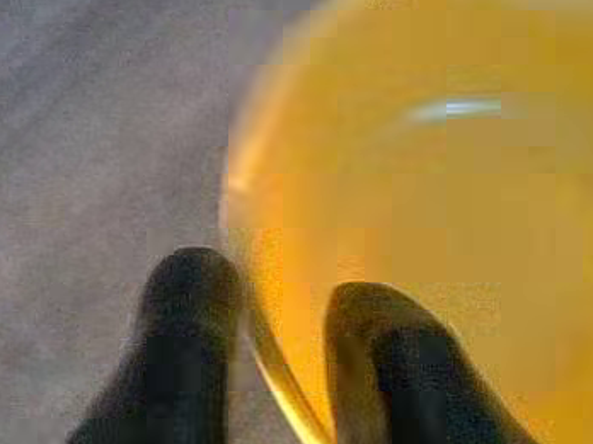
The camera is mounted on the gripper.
Distance of the yellow bowl at [484, 274] from the lens? [centimeters] Format: JSON
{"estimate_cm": 16.5}

depth from camera for the surface at [569, 182]
[centimeters] Format: JSON
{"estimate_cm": 17.0}

Measure how far the surface at [529, 233] and the yellow bowl at [484, 274] are from each other. [centimeters] Format: JSON
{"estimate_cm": 1.5}

How far from the camera would you say the surface at [350, 330] is? [centimeters] Format: JSON
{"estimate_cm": 8.8}

What distance separates the surface at [583, 169] from the camera? [centimeters] Format: JSON
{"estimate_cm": 17.1}

How far away from the viewer does the surface at [162, 378] sit? [centimeters] Format: JSON
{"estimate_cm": 6.7}

Of the surface at [174, 395] and the surface at [568, 162], which is a longer way from the camera? Format: JSON
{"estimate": "surface at [568, 162]"}

